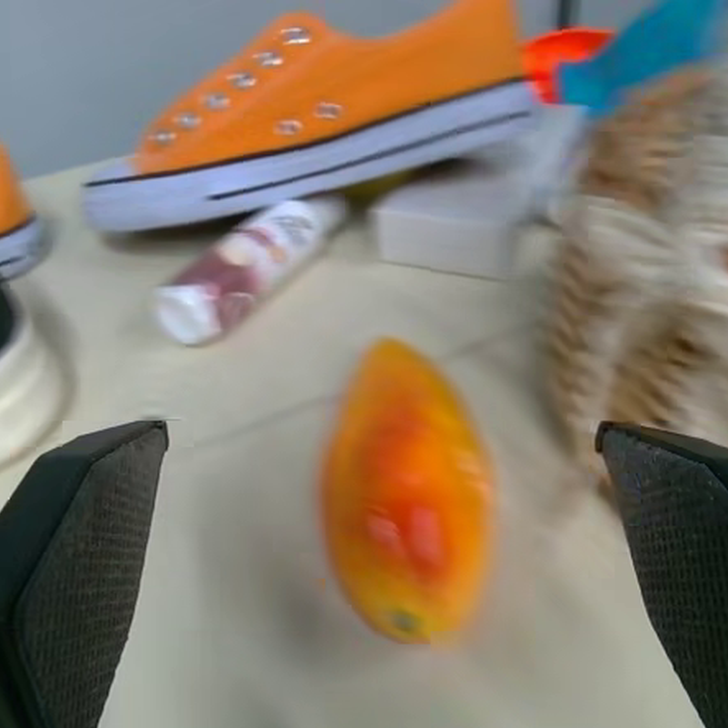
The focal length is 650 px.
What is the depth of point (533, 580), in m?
0.206
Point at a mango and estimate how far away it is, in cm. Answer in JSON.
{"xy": [406, 488], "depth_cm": 17.8}
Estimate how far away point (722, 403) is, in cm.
15.9
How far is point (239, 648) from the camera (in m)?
0.199
